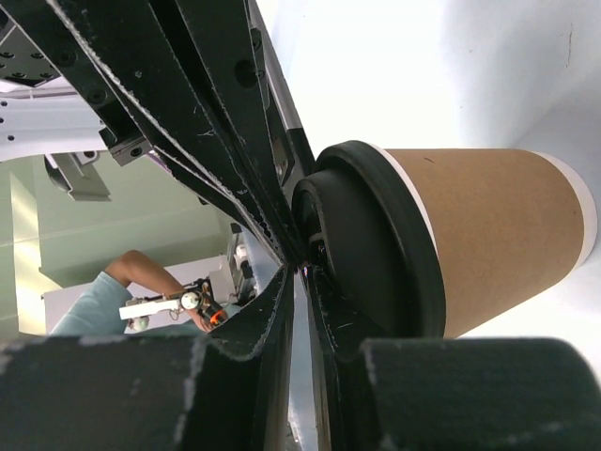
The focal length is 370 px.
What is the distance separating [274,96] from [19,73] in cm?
30.5

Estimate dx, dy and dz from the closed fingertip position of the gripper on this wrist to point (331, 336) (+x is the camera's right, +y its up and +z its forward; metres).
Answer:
(0.007, -0.006, -0.071)

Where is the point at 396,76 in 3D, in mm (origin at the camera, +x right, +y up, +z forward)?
(62, 102, 245)

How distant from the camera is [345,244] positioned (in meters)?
0.113

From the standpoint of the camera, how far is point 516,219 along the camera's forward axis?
0.129 metres

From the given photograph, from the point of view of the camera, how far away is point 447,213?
116mm

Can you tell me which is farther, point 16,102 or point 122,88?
point 16,102

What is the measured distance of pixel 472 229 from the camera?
120mm

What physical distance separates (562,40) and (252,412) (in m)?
0.172

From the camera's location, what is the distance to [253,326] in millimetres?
83

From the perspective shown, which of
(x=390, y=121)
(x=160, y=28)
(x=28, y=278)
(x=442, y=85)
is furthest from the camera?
(x=28, y=278)

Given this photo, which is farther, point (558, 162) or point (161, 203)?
point (161, 203)

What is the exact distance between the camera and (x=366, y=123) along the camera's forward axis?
29.1cm

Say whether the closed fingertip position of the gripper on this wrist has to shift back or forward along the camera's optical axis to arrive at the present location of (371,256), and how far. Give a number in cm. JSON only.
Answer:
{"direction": "back", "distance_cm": 3.7}

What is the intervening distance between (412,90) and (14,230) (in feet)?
6.869

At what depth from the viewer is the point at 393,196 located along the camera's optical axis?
0.112 meters

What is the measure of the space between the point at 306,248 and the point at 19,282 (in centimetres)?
237.6

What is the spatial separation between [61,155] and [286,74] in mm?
640

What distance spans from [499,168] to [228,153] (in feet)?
0.332

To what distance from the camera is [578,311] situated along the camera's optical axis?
0.516ft

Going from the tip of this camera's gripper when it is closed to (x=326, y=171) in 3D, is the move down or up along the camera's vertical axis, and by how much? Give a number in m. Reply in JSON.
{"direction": "up", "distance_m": 0.038}

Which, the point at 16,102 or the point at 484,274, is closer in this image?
the point at 484,274

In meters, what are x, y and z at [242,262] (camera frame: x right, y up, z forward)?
(-0.166, -0.092, 0.984)

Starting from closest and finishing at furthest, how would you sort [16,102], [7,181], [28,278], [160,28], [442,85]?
[160,28]
[442,85]
[16,102]
[7,181]
[28,278]

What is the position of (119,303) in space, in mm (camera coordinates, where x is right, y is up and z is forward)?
(-651, -263, 1283)

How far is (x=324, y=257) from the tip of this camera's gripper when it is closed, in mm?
15

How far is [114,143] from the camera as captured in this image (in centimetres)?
16.8
